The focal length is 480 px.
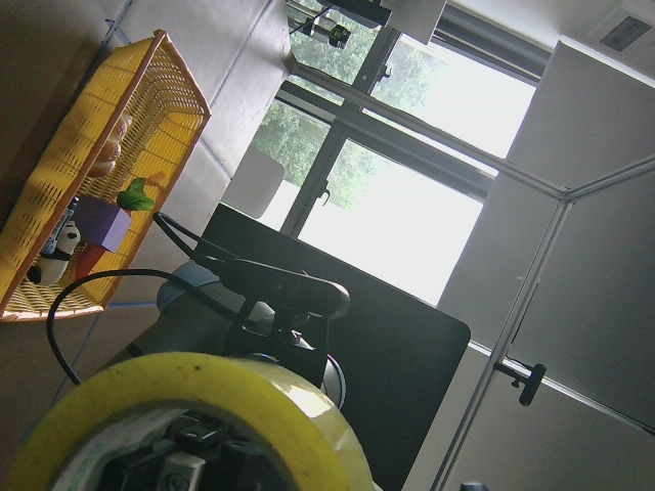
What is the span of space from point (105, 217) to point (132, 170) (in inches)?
5.56

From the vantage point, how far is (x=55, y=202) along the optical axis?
557 mm

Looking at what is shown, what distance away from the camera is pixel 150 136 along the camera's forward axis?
2.662ft

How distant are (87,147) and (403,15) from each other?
101.4 cm

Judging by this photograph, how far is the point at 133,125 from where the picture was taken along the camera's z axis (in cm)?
73.5

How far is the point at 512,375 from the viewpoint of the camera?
4.352ft

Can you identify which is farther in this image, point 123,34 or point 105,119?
point 123,34

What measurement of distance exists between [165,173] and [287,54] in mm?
707

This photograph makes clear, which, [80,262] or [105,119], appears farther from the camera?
[80,262]

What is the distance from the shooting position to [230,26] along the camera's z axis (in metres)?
0.929

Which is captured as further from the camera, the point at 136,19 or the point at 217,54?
the point at 217,54

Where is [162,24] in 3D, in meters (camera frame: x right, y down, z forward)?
(-0.244, -0.331, 0.700)

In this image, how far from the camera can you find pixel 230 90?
108.8 centimetres

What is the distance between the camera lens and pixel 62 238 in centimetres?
61.3

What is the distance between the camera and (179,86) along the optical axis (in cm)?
73.8

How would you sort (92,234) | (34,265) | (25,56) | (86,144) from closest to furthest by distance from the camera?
1. (25,56)
2. (86,144)
3. (34,265)
4. (92,234)

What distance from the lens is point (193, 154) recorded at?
104.7cm

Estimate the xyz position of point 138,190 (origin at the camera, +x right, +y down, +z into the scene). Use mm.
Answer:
(-317, -96, 797)

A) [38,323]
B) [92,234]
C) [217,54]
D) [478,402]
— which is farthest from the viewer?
[478,402]

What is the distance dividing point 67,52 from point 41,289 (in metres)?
0.326

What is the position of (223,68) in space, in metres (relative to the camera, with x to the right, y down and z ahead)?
(-0.218, -0.376, 0.993)

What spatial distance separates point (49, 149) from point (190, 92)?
0.254 metres

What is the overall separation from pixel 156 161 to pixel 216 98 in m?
0.276
